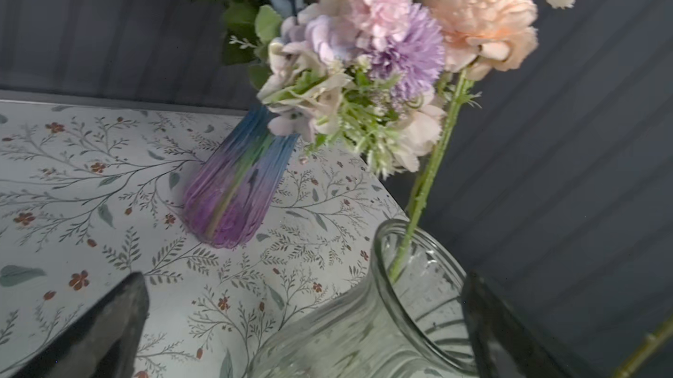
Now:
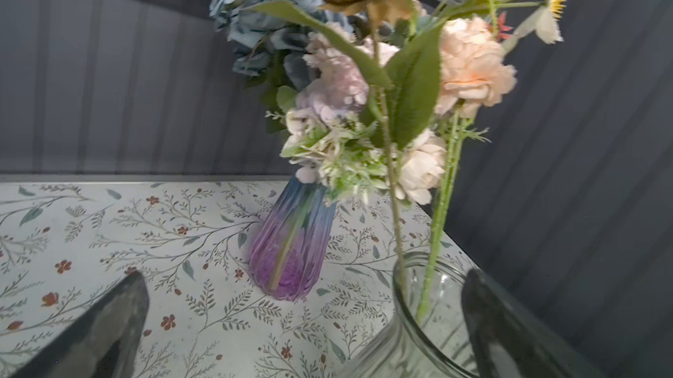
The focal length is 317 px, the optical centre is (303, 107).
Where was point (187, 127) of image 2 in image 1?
[106, 39]
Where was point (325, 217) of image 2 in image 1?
[280, 161]
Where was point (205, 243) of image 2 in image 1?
[127, 183]
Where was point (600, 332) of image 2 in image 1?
[489, 265]
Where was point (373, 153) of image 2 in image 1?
[377, 110]
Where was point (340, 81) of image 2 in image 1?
[350, 13]
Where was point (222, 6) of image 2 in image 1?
out of view
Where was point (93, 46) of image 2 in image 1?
out of view
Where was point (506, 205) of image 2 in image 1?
hidden
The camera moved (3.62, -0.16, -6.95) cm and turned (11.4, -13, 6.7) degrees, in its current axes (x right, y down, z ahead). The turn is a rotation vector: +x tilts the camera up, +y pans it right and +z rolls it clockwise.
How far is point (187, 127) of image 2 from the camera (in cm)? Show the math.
In image 1: (106, 39)
Lens distortion: small
Without the rotation = (106, 39) rotated by (-11.4, 13, -6.7) degrees = (195, 123)
Parallax in x = 195 - 187 = 8 px, too small to triangulate
Depth: about 58.0 cm
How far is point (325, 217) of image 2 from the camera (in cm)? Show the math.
In image 1: (280, 161)
Lens distortion: small, but non-square pixels can throw off triangulation
Depth: about 41.1 cm
